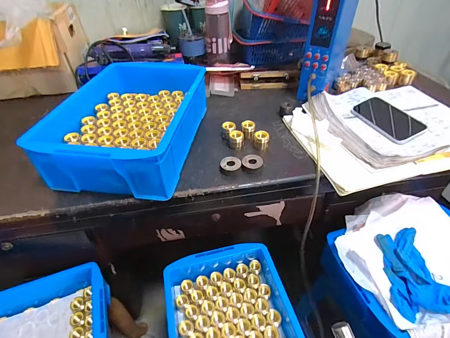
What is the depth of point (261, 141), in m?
0.546
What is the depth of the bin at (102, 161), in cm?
55.5
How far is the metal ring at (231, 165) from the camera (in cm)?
51.6
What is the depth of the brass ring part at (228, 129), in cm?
58.9
